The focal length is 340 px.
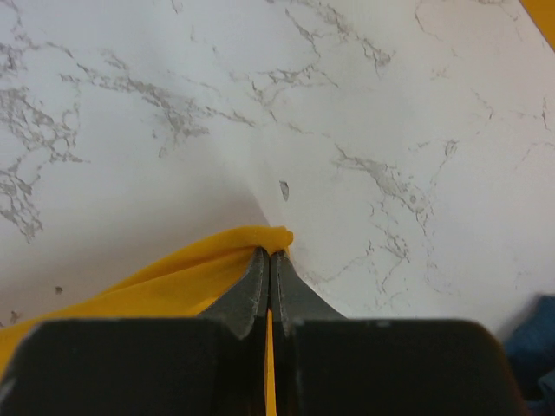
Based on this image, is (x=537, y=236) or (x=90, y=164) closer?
(x=90, y=164)

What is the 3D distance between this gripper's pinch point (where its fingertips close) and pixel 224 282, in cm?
3.0

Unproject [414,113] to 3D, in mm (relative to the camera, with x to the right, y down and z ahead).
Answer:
(90, -61, 218)

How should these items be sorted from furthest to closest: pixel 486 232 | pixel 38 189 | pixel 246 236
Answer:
1. pixel 486 232
2. pixel 38 189
3. pixel 246 236

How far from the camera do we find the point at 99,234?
19.6 cm

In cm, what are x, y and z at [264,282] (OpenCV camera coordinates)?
(-0.4, 2.3, 10.4)

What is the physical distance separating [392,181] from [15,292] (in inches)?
9.11

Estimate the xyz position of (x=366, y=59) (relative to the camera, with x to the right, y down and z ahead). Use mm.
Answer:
(59, -97, 218)

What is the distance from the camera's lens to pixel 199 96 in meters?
0.21

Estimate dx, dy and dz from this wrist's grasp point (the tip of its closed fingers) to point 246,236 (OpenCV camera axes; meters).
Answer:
(-0.012, -0.007, 0.017)

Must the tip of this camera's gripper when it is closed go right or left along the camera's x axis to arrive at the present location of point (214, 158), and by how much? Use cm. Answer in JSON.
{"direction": "left", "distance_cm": 3.5}

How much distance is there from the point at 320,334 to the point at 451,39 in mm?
255

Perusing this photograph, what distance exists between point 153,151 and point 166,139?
11 millimetres

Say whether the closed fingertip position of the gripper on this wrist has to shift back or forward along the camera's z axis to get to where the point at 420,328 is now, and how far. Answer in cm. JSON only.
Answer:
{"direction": "back", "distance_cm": 11.5}

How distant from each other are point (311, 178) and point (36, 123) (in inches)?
6.54

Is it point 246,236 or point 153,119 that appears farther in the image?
point 153,119

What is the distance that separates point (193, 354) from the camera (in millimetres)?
32

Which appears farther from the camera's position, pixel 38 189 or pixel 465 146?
pixel 465 146

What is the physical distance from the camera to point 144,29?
0.678ft

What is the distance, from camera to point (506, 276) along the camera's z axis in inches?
8.50

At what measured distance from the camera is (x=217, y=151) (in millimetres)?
205

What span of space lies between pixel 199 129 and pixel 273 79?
5.6 cm

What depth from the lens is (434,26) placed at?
0.22 metres

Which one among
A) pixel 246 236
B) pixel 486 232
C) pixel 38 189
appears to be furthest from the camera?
pixel 486 232

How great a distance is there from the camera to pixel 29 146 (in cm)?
19.6

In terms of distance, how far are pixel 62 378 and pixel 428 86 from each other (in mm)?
244

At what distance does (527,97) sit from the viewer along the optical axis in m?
0.23
